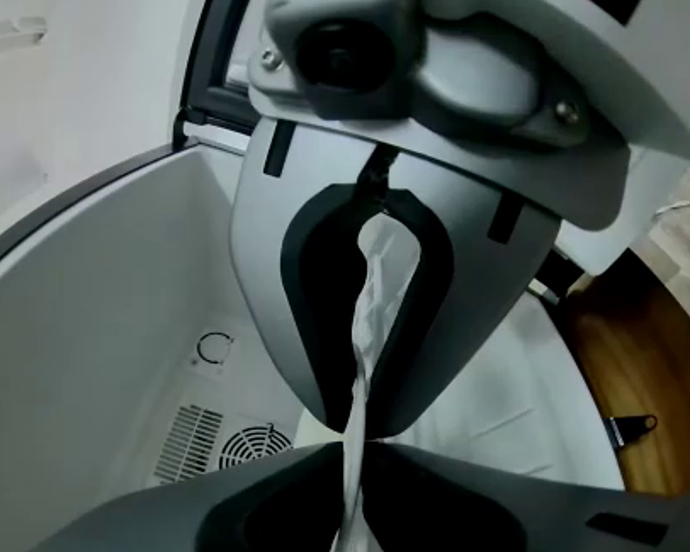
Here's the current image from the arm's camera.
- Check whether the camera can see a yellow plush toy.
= no
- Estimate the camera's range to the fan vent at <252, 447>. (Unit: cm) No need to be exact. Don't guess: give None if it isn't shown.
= 22
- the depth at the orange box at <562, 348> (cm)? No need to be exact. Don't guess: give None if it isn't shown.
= None
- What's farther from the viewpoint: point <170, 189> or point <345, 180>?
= point <170, 189>
